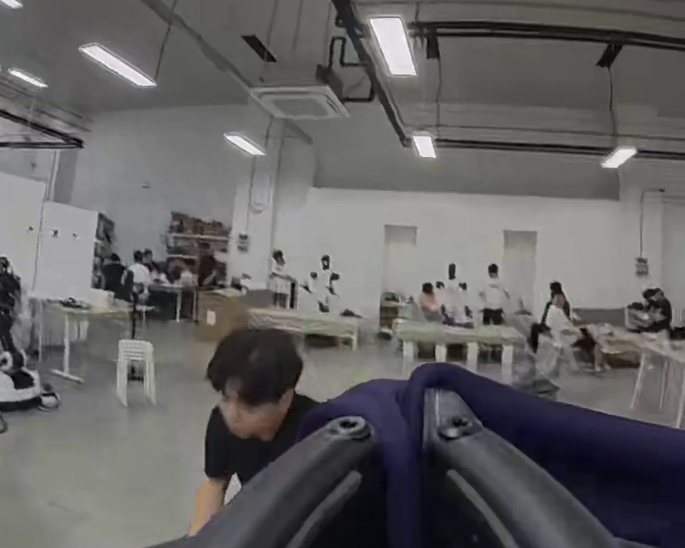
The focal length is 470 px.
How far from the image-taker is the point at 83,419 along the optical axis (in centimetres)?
336.8

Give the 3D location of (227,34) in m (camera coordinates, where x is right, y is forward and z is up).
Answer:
(-2.081, 7.235, 4.009)

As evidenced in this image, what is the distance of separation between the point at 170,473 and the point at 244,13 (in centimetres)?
650.8

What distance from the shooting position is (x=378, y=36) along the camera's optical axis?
12.414 feet

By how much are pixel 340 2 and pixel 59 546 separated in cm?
423.8

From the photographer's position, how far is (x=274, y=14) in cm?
652.0

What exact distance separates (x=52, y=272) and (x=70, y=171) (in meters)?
5.58

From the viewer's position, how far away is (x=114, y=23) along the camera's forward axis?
6.49 meters

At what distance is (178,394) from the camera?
14.655 ft

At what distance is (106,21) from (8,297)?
545.9 centimetres

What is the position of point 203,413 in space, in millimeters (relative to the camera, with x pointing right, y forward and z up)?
(-1251, 4048, -1262)

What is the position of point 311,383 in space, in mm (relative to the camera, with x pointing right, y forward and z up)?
(-378, 5408, -1277)

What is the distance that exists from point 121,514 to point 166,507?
27.5 cm

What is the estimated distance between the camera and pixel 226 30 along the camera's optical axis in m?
7.13

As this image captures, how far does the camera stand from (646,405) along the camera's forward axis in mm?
4271

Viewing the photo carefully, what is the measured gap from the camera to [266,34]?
718.4 centimetres

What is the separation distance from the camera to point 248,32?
281.32 inches
